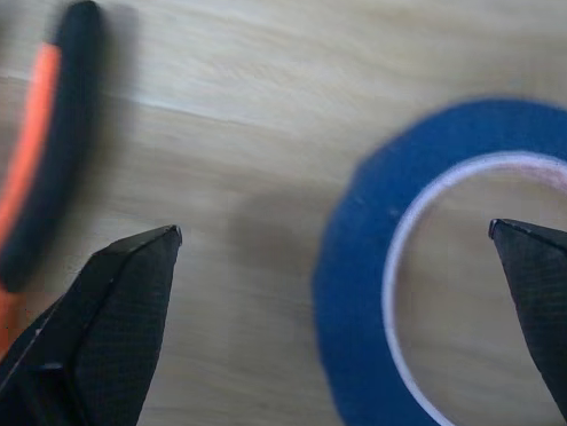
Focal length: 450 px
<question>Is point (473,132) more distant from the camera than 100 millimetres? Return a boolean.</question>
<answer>True</answer>
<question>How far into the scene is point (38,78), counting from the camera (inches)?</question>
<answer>Approx. 4.6 inches.</answer>
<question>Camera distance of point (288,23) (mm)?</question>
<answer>Approx. 140 millimetres.</answer>
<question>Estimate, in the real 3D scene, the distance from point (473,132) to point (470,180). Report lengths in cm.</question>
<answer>Approx. 1.4 centimetres.</answer>
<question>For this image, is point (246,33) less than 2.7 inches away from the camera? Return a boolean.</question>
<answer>False</answer>
